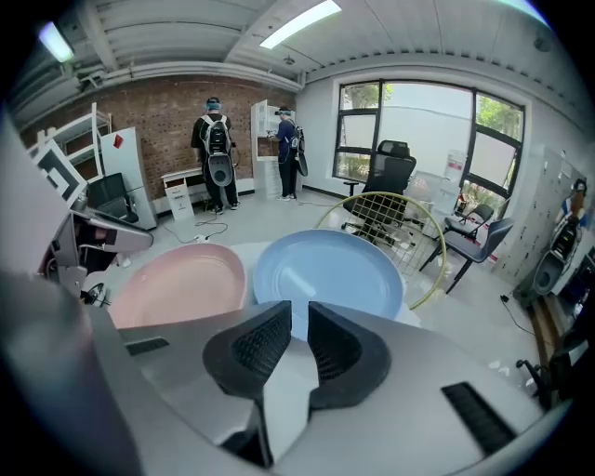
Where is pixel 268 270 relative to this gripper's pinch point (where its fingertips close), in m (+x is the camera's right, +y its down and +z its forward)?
(-0.048, 0.013, 0.135)

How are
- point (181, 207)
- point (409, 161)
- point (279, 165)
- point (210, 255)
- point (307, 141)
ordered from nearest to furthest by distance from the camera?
point (210, 255), point (409, 161), point (181, 207), point (279, 165), point (307, 141)

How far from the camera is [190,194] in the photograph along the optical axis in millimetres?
2165

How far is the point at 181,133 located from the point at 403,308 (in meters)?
3.216

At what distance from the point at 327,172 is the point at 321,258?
318.7 cm

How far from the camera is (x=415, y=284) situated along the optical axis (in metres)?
0.995

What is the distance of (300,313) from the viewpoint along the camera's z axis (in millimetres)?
186

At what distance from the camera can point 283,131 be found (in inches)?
83.56

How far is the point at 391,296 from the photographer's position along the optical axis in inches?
7.54

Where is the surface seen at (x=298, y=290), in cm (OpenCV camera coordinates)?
(-0.1, 9.8, 22.8)

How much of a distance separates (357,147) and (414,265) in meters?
2.532

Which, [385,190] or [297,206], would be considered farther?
[297,206]

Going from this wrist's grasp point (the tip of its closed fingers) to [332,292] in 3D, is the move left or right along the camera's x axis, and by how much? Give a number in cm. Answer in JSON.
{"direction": "right", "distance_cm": 6.3}

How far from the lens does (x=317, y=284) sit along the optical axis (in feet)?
0.789

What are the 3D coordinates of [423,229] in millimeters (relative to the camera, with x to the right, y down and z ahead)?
(1887, -51, 1739)

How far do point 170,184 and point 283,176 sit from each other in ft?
6.135

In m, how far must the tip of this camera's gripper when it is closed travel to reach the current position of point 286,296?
0.119

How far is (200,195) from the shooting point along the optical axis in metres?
2.290

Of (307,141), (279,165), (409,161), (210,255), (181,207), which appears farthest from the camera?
(307,141)

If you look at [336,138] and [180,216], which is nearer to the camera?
[180,216]

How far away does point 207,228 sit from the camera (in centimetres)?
168.3

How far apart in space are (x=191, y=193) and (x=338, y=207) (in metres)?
2.722

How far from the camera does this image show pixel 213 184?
1.764m

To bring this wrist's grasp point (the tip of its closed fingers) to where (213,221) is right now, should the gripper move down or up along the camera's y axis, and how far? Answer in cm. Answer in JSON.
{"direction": "up", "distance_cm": 20.8}

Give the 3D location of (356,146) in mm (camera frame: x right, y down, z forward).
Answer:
(1206, -1818, 2590)

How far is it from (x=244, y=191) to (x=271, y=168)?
0.876 metres

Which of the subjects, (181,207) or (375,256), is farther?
(181,207)
